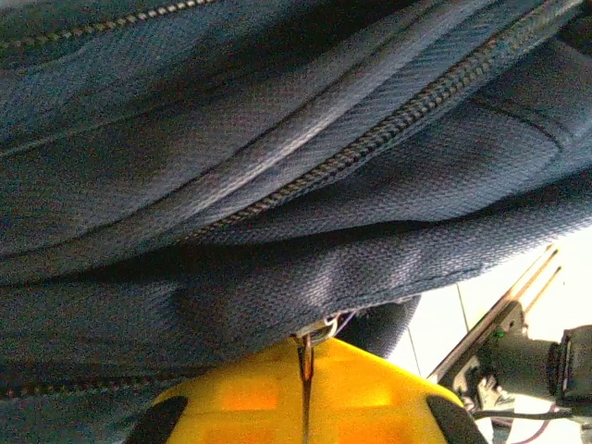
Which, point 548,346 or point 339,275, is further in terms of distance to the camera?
point 548,346

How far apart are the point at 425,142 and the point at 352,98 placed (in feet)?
0.069

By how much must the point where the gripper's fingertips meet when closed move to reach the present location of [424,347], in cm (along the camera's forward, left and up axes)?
(25.1, -12.2, -8.3)

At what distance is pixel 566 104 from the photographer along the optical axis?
0.082 meters

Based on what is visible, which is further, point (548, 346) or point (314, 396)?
point (548, 346)

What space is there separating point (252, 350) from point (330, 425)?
0.025 meters

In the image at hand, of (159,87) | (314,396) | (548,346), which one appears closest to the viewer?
(314,396)

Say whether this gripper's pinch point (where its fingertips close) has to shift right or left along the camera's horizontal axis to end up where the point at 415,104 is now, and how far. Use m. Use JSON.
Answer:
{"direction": "right", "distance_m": 0.024}

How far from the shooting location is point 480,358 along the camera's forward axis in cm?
39.9

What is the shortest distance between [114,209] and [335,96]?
0.165 feet

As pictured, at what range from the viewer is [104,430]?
0.304 ft

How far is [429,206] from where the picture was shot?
80mm

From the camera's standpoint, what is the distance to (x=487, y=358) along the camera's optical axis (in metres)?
0.406

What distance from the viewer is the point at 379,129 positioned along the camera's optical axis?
0.255 ft

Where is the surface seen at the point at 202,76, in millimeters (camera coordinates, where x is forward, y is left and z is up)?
(89, 23, 36)

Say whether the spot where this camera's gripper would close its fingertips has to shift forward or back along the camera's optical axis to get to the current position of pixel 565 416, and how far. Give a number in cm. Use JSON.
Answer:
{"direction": "forward", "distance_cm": 25.4}

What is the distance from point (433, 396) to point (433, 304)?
322 millimetres

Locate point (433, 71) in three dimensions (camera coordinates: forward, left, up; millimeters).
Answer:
(77, -29, 32)

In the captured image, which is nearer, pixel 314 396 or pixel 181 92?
pixel 314 396

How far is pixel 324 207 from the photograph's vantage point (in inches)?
3.16

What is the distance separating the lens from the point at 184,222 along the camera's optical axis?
7.6 cm

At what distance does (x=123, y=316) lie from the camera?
0.253 feet

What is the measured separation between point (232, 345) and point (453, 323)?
1.200ft

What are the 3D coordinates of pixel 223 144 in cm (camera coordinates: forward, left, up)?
(7.4, 1.4, 1.6)

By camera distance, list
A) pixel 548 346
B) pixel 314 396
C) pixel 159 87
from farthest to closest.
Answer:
1. pixel 548 346
2. pixel 159 87
3. pixel 314 396

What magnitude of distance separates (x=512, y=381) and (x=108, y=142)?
454mm

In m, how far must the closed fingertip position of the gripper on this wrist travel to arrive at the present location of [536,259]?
0.592
